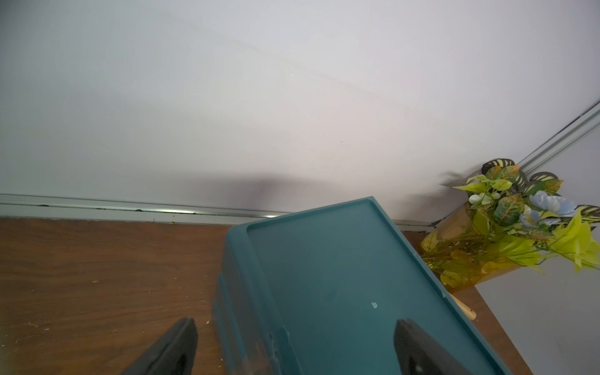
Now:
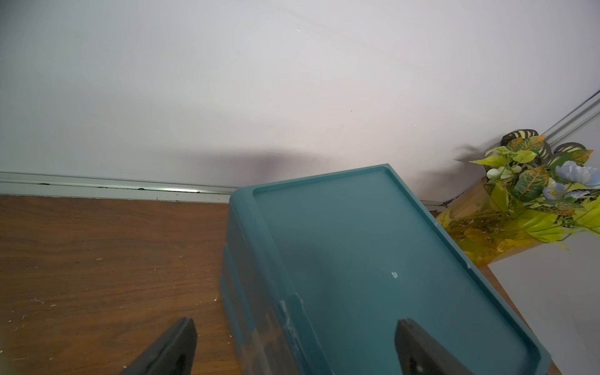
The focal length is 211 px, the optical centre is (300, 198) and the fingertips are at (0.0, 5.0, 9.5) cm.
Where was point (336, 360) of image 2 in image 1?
out of view
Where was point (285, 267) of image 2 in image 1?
[274, 301]
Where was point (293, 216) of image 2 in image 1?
[282, 250]
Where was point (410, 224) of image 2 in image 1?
[391, 255]
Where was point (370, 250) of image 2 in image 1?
[353, 282]
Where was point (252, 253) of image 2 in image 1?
[244, 286]
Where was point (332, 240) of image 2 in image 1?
[318, 273]
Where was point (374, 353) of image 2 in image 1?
out of view
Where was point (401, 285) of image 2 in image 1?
[380, 315]
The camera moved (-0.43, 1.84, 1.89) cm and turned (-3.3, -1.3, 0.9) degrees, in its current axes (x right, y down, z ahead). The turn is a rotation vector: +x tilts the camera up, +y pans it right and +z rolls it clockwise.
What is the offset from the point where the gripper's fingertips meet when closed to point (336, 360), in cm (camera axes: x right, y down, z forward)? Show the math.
Same point in image 1: out of view, so can't triangulate
Depth ≈ 11.3 cm
Right of the camera ≈ 1.9 cm
Down from the camera ≈ 8.1 cm
From the fingertips = (right, down, depth) - fingertips = (1.9, 8.1, 11.3) - (0.0, 5.0, 9.5) = (1.9, 3.1, 1.8) cm
If I closed now, would that point be between the fingertips? no
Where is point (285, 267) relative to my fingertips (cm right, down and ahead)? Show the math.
Same point in image 1: (274, 301)
Lens distortion: small, but non-square pixels can throw off triangulation
Depth ≈ 13.5 cm
Right of the camera ≈ -0.9 cm
Down from the camera ≈ 4.2 cm
From the fingertips = (right, down, depth) - fingertips = (-0.9, 4.2, 13.5) - (0.0, 5.0, 9.5) = (-0.9, -0.8, 4.0) cm
If I closed now, would that point be between the fingertips? no
